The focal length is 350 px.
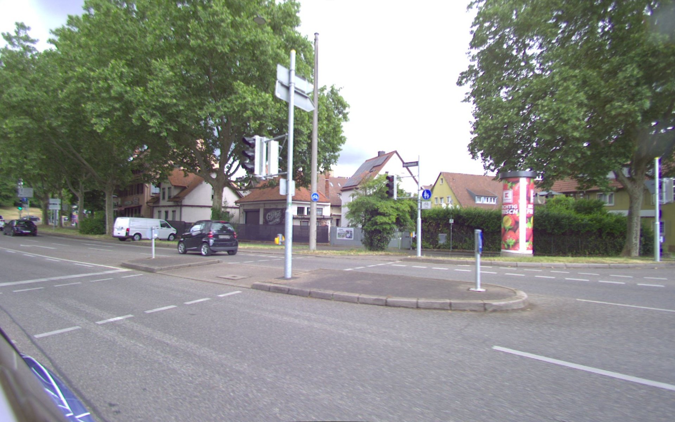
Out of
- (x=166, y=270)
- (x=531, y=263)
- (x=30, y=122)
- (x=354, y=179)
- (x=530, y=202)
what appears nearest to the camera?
(x=166, y=270)

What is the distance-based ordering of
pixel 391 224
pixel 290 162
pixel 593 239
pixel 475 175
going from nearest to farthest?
pixel 290 162, pixel 391 224, pixel 593 239, pixel 475 175

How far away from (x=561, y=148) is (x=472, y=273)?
12992mm

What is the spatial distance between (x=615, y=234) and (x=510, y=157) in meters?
14.6

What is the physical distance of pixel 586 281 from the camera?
8.52m

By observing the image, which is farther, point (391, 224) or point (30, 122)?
point (30, 122)

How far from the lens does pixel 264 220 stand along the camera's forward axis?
36.2 m

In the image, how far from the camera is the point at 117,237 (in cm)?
2780

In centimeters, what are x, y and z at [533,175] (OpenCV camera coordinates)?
(951, -159, 1662)

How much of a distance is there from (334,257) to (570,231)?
73.3 feet

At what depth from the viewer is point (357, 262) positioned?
13.3 m

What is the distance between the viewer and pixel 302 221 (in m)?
33.4

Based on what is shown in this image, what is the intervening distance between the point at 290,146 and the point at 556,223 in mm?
27140

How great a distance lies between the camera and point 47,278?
927 cm

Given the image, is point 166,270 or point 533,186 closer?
point 166,270

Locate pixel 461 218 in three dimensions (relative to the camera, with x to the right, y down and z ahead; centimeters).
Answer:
(1052, 69, 2869)

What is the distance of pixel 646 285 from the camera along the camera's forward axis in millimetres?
7983

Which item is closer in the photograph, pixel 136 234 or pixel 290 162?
pixel 290 162

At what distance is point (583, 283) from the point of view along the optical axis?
26.8ft

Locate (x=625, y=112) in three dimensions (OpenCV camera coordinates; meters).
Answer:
(11.65, -3.78, 13.95)

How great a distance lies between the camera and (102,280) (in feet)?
29.3

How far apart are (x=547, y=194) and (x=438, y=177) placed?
3926cm

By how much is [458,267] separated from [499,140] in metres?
12.0
